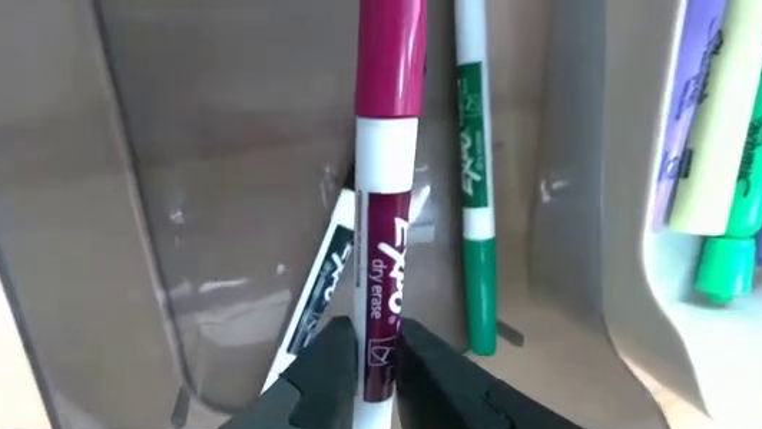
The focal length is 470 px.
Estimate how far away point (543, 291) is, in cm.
19.3
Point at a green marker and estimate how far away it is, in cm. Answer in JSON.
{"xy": [728, 251], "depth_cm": 18.9}
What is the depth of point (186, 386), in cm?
16.8
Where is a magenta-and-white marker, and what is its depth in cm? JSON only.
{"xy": [387, 185], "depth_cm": 8.1}
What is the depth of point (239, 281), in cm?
16.3
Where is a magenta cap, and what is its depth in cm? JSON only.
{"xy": [394, 56], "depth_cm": 7.3}
